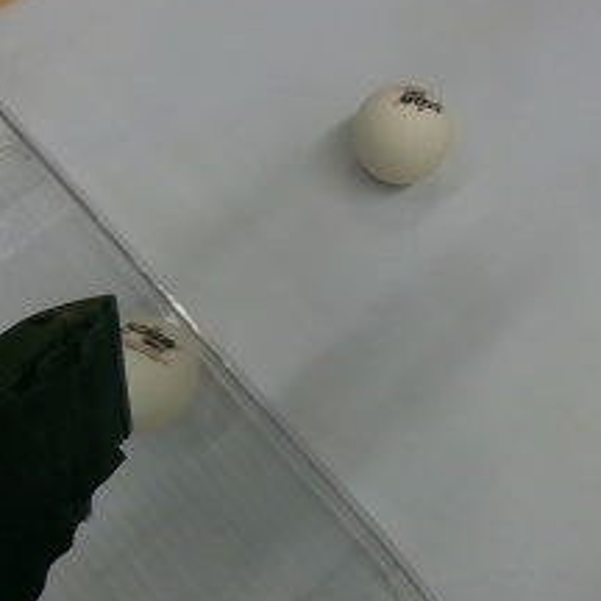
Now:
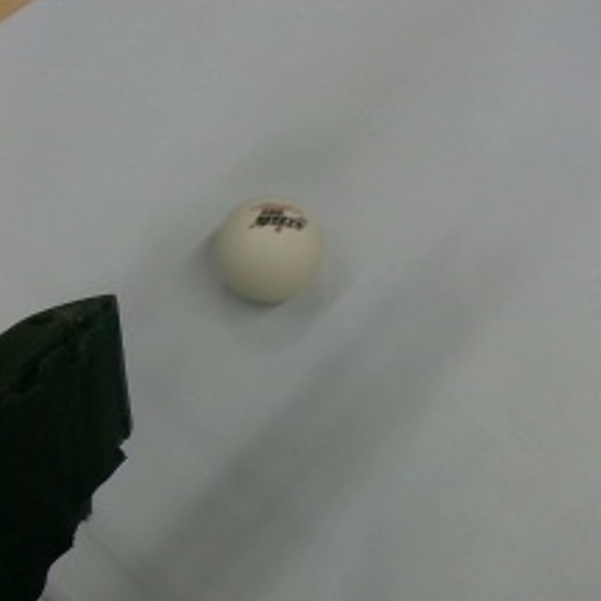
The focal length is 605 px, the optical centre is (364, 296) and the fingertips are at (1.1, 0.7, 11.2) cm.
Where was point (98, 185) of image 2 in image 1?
[242, 65]
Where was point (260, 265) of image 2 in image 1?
[395, 144]
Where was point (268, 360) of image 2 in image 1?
[387, 240]
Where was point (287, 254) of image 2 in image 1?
[422, 137]
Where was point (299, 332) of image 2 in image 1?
[417, 220]
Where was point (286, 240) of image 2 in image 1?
[424, 122]
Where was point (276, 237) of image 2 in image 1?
[417, 117]
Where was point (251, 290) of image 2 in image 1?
[381, 169]
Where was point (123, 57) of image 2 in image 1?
out of view
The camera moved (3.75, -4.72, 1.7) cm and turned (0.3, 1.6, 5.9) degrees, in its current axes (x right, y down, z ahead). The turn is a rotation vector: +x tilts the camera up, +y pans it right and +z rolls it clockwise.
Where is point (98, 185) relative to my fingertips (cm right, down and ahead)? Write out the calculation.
Match in image 1: (242, 65)
Lens distortion: small
With the camera's turn undone = (242, 65) rotated by (-0.3, -1.6, -5.9) degrees = (201, 82)
Shift in x = 201 - 98 = 103 px
Pixels from centre = 201 - 364 = -163 px
Depth = (focal length × move right - pixels from centre × move ahead) / shift = (605 × 3.75 - (-163) × 1.7) / 103 = (2268.75 - (-277.1)) / 103 = 2545.85 / 103 = 24.7 cm
Right of the camera = (x - centre x) × depth / focal length = (98 - 364) × 24.7 / 605 = -10.9 cm
Down from the camera = (y - centre y) × depth / focal length = (185 - 296) × 24.7 / 605 = -4.5 cm
From the fingertips = (right, down, depth) - fingertips = (-10.9, -4.5, 24.7) - (1.1, 0.7, 11.2) = (-12.0, -5.2, 13.5) cm
Between the fingers? no
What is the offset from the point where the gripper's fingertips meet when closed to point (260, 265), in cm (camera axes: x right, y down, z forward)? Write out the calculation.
Match in image 1: (395, 144)
Lens distortion: small
With the camera's turn undone = (395, 144) rotated by (-0.3, -1.6, -5.9) degrees = (362, 146)
Shift in y = 146 - 265 = -119 px
Pixels from centre = 146 - 296 = -150 px
Depth = (focal length × move down - pixels from centre × move ahead) / shift = (605 × (-4.72) - (-150) × 1.7) / (-119) = (-2855.6 - (-255)) / (-119) = -2600.6 / (-119) = 21.9 cm
Right of the camera = (x - centre x) × depth / focal length = (260 - 364) × 21.9 / 605 = -3.8 cm
Down from the camera = (y - centre y) × depth / focal length = (265 - 296) × 21.9 / 605 = -1.1 cm
From the fingertips = (right, down, depth) - fingertips = (-3.8, -1.1, 21.9) - (1.1, 0.7, 11.2) = (-4.9, -1.8, 10.7) cm
Between the fingers? no
